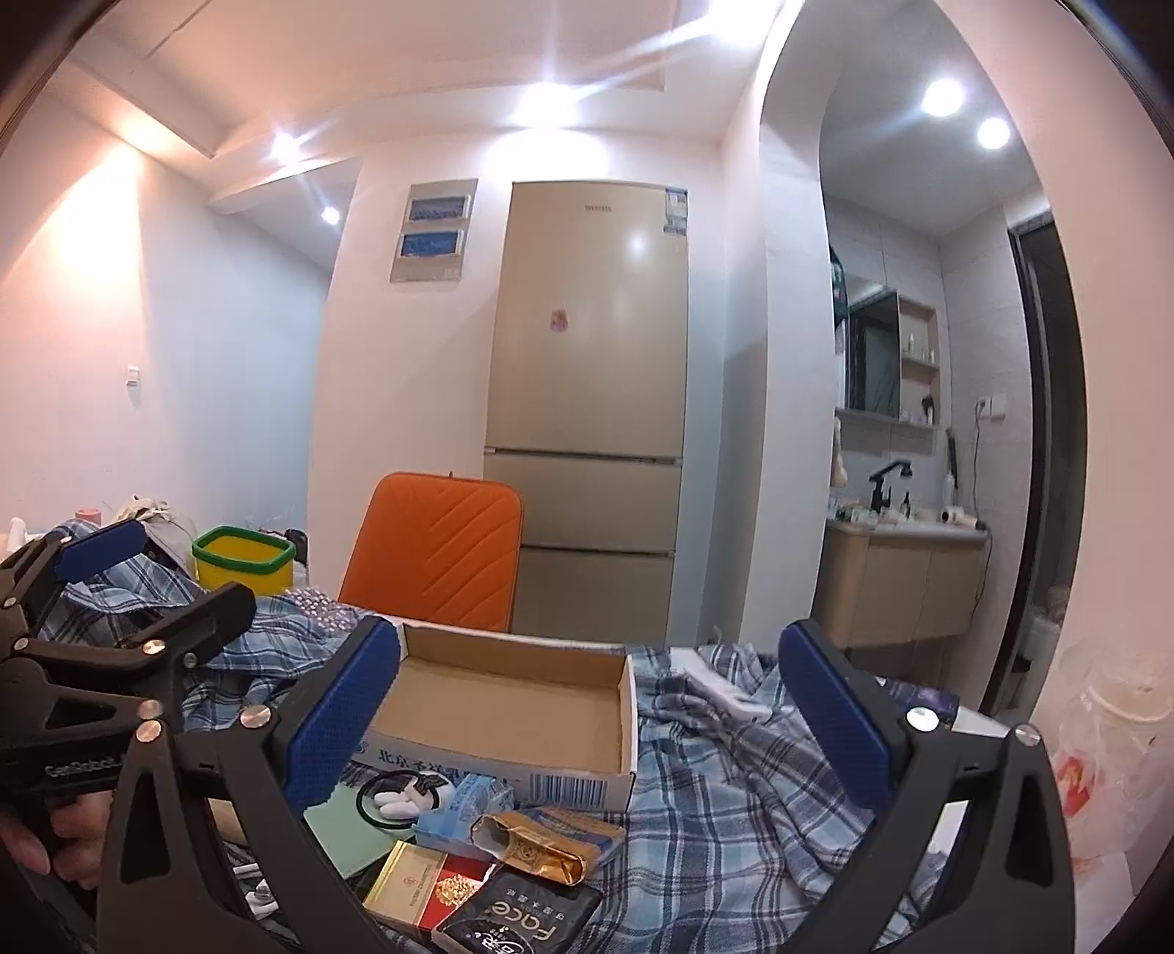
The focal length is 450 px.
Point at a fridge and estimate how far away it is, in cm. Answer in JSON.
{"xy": [585, 428], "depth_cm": 116.0}
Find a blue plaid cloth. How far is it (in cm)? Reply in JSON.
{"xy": [739, 823], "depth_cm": 23.1}
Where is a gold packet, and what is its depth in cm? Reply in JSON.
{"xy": [560, 846], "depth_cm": 15.8}
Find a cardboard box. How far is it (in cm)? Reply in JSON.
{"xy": [536, 713], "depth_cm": 36.7}
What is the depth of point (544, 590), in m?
1.192
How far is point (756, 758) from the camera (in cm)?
28.3
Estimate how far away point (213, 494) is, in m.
2.262
